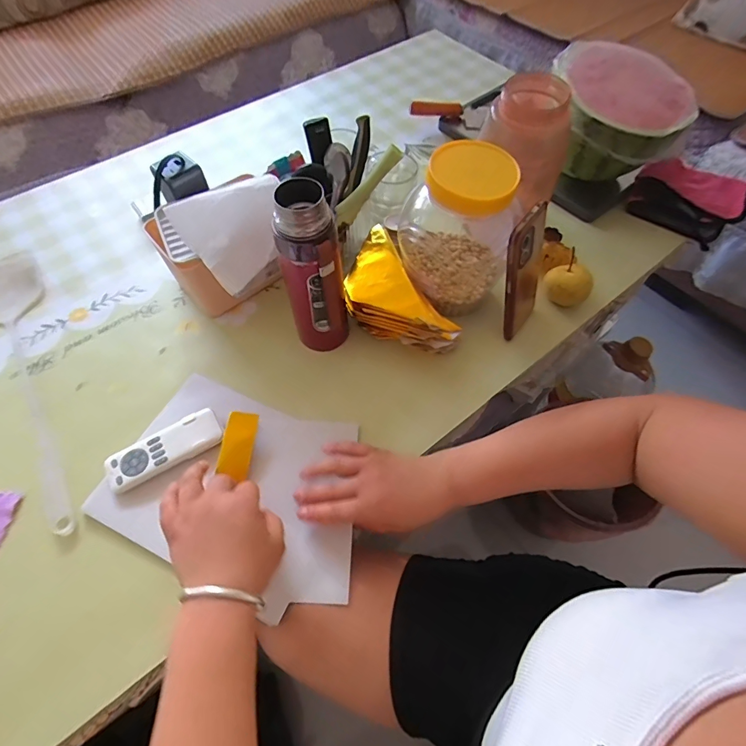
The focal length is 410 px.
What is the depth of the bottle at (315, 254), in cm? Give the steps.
Endpoints: (293, 177), (328, 351)
Physical size ≈ 19.8 cm
Size in pixels = √((328 - 293)² + (351 - 177)²) = 177 px
Depth = focal length × physical size / size in pixels = 410 × 19.8 / 177 = 45.9 cm
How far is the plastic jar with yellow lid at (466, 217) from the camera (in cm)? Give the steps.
Endpoints: (484, 141), (443, 313)
Physical size ≈ 22.2 cm
Size in pixels = √((484 - 443)² + (313 - 141)²) = 177 px
Depth = focal length × physical size / size in pixels = 410 × 22.2 / 177 = 51.4 cm
